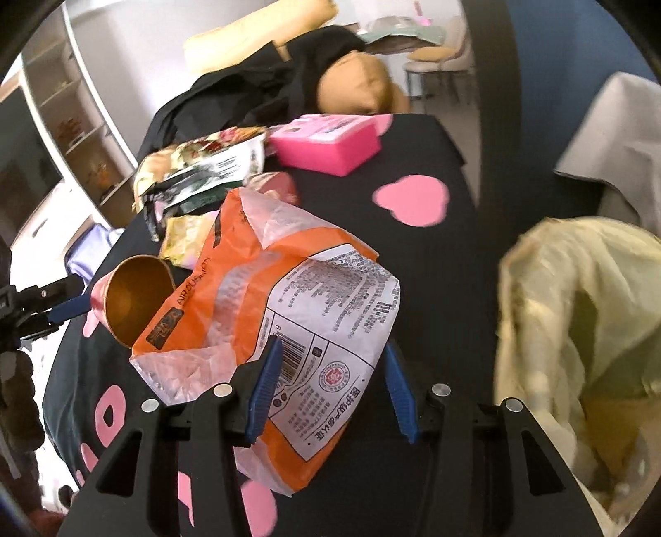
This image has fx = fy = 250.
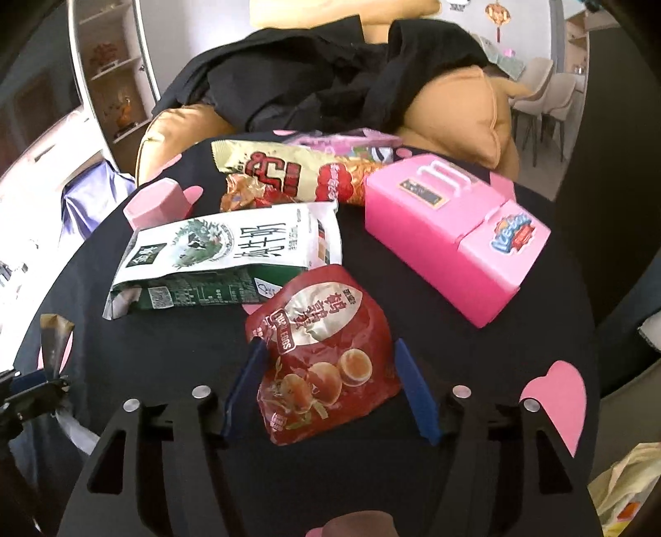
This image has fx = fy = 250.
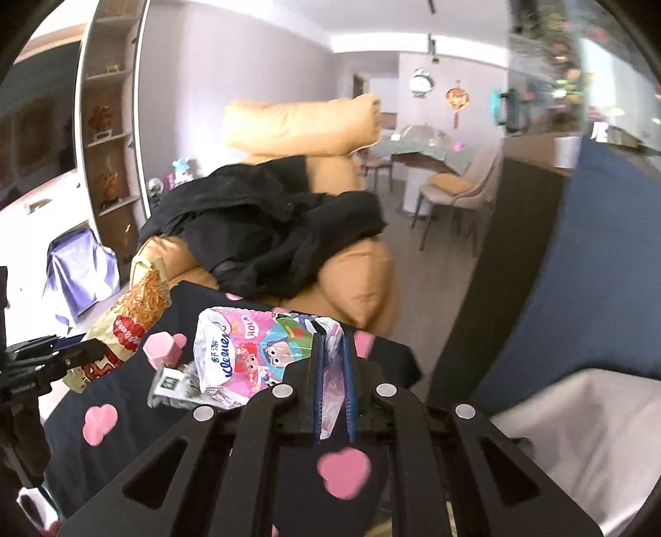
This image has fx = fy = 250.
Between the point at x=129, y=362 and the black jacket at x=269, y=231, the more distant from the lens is the black jacket at x=269, y=231.
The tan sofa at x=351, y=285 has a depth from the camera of forty-nine centimetres.
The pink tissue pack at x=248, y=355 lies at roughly thirteen centimetres from the camera.
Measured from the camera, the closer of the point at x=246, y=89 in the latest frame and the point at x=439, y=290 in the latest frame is the point at x=439, y=290 in the latest frame.
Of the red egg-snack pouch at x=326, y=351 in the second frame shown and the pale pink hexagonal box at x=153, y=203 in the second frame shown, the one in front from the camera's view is the red egg-snack pouch.
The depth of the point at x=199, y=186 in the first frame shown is twenty-six centimetres.
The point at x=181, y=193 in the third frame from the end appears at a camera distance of twenty-seven centimetres.
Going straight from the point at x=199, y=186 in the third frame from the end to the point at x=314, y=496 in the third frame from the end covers thirty-one centimetres.
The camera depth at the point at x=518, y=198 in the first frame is thirty-one centimetres.
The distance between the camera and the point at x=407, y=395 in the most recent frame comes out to seven centimetres.
